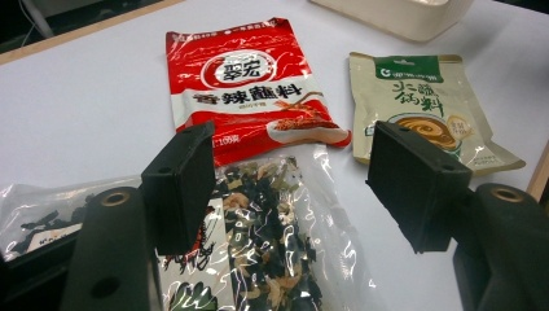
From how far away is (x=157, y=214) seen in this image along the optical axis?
7.8 centimetres

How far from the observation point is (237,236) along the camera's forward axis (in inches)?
6.70

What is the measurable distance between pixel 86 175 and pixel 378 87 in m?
0.289

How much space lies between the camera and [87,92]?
0.300 m

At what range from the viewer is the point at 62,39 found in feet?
1.285

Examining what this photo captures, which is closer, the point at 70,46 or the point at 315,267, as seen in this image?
the point at 315,267

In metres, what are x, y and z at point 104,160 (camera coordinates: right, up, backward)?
(-0.144, -0.004, -0.238)

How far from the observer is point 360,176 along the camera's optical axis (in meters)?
0.228

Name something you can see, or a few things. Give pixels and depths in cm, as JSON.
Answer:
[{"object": "bag", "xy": [272, 227], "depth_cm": 17.8}]

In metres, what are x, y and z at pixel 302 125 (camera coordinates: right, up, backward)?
(0.024, 0.024, -0.230)

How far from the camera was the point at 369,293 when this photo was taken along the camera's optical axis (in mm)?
169

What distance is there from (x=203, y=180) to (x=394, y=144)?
6.5 centimetres

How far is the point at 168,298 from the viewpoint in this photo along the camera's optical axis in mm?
146

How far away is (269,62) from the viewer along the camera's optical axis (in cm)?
32.5

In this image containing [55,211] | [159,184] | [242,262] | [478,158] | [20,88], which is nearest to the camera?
[159,184]

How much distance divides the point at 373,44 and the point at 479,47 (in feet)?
0.457

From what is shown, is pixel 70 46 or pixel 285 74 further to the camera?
pixel 70 46

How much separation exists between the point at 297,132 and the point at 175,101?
137mm
